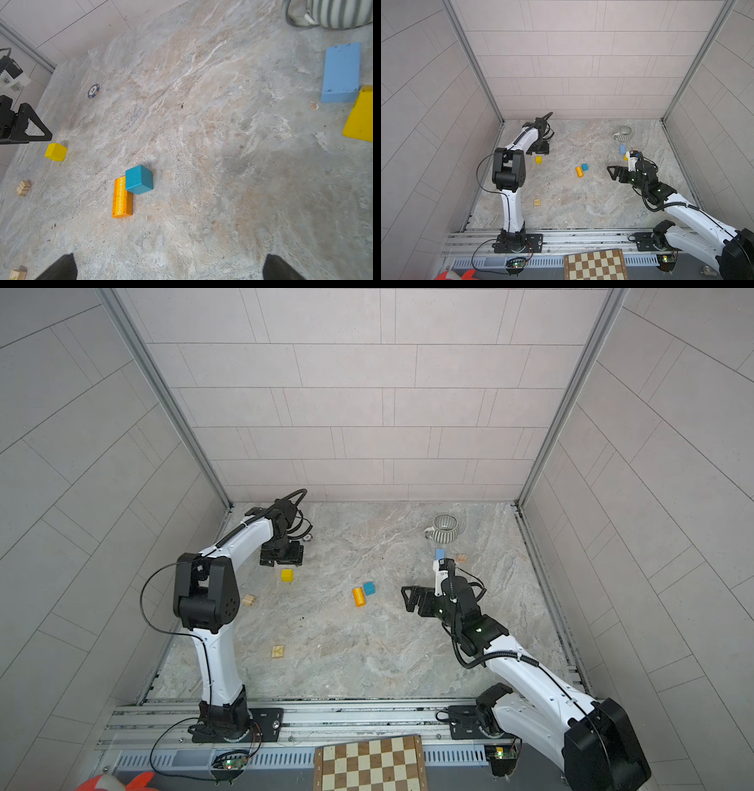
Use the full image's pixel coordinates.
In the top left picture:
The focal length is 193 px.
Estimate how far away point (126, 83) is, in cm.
43.7
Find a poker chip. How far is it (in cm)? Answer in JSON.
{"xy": [93, 90], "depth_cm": 50.4}
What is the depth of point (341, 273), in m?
0.160
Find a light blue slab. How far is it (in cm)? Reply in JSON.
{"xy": [341, 72], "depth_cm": 20.4}
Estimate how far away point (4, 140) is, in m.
0.319
